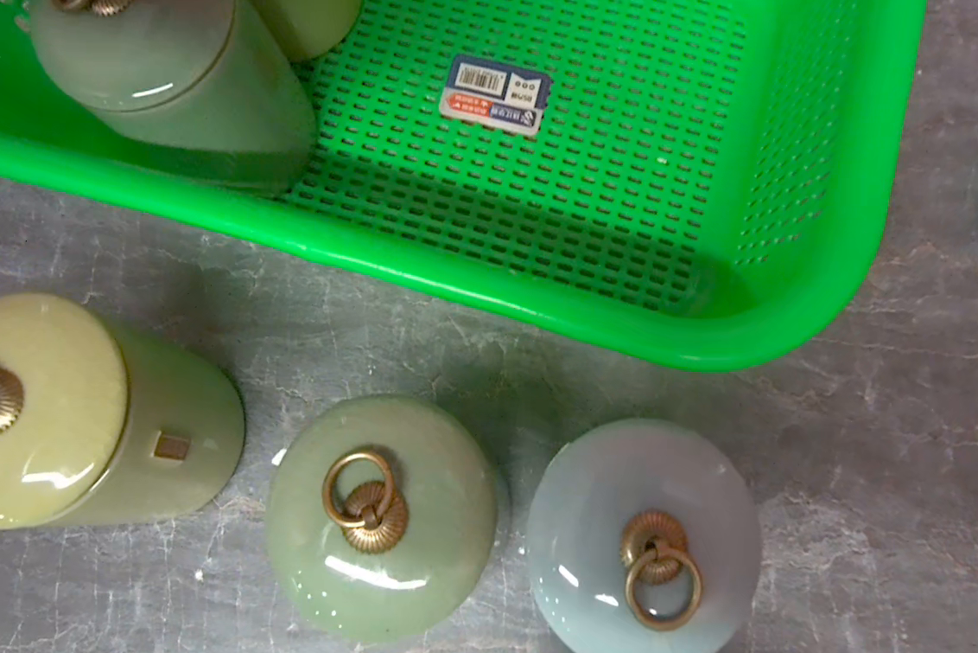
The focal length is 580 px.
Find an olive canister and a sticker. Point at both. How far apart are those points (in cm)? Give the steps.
Olive canister: at (71, 422), depth ≈ 20.3 cm
Sticker: at (497, 93), depth ≈ 31.6 cm
Gap in the image plane ≈ 21.5 cm
Depth gap = 31.6 − 20.3 = 11.3 cm
Distance = √(gap in the image plane² + depth gap²) = √(21.5² + 11.3²) = 24.3 cm
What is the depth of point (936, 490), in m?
0.282
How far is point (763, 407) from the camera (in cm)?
29.0
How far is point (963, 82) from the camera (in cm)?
31.6
